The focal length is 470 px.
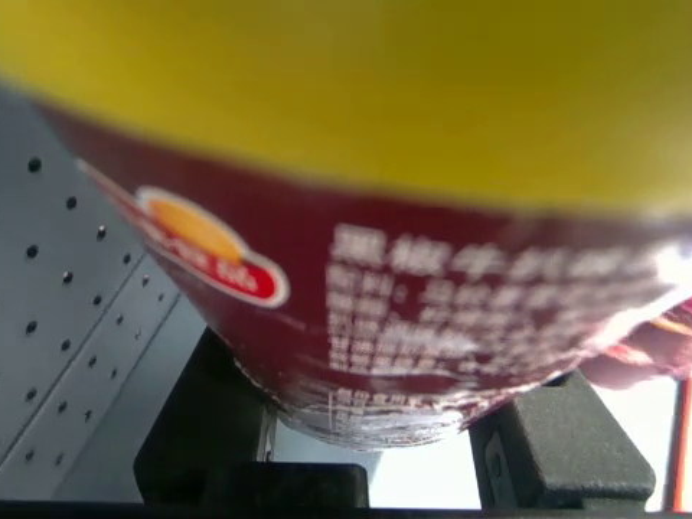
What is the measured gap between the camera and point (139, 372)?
27.1 cm

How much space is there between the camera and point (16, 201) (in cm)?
16.7

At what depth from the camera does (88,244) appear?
0.673 ft

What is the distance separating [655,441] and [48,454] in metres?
0.32

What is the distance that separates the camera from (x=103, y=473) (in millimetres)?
247

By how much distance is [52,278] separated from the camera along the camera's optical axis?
19.3 cm

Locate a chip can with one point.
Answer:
(444, 289)

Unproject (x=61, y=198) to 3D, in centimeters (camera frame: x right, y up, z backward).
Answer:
(-11.3, 2.4, -18.4)

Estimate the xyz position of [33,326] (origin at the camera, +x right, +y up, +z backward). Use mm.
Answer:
(-132, -28, -194)

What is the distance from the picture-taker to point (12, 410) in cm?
19.7

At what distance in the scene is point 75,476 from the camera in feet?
0.80

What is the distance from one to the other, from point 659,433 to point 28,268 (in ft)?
1.05

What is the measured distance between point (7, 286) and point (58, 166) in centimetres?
5.0

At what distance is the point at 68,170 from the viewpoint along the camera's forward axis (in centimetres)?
18.3

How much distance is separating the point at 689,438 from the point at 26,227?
341 millimetres
